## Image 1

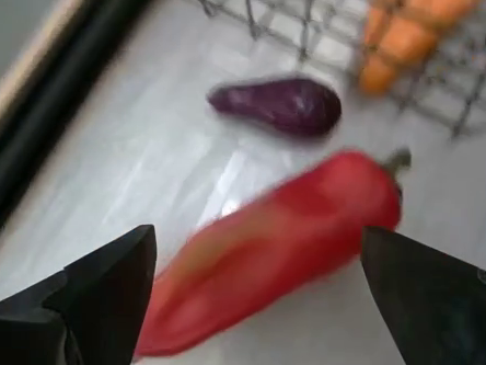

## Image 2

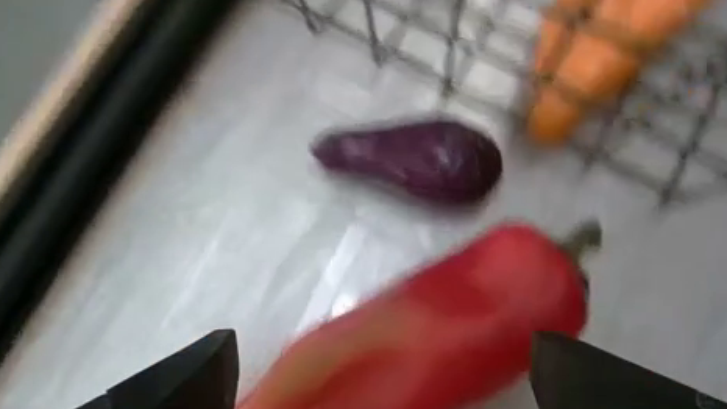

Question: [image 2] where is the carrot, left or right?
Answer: right

